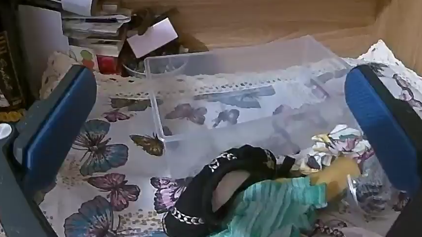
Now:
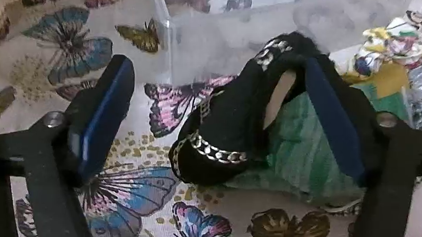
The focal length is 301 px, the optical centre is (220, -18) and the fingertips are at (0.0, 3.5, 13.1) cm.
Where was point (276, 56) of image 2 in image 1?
[222, 163]
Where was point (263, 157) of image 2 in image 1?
[221, 224]
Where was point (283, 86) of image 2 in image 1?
[231, 180]
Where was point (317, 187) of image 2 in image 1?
out of view
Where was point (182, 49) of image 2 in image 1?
[179, 153]
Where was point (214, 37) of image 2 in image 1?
[206, 143]
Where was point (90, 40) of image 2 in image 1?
[111, 145]
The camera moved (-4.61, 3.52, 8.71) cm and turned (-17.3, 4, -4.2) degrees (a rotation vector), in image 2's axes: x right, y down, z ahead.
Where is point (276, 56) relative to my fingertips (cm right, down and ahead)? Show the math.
Match in image 1: (222, 163)
Lens distortion: large, but it mostly cancels out here
With the camera's turn undone = (222, 163) rotated by (17.3, -4, 4.2) degrees = (193, 55)
Shift in x = 193 - 276 = -83 px
Pixels from centre = 193 - 220 = -27 px
Depth = (focal length * move right - pixels from centre * move ahead) / shift = (301 * (-4.61) - (-27) * 8.71) / (-83) = (-1387.61 - (-235.17)) / (-83) = -1152.44 / (-83) = 13.9 cm
Right of the camera: about 2.7 cm
Down from the camera: about 3.6 cm
From the fingertips = (right, down, depth) - fingertips = (2.7, 3.6, 13.9) - (0.0, 3.5, 13.1) = (2.7, 0.1, 0.8) cm
Would closing now pinch that exact spot? maybe
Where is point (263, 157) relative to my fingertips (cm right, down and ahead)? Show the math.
Match in image 1: (221, 224)
Lens distortion: too large to triangulate
Depth: about 13.3 cm
Right of the camera: about 2.2 cm
Down from the camera: about 9.0 cm
From the fingertips = (right, down, depth) - fingertips = (2.2, 9.0, 13.3) - (0.0, 3.5, 13.1) = (2.2, 5.5, 0.2) cm
Would closing now pinch that exact spot? no
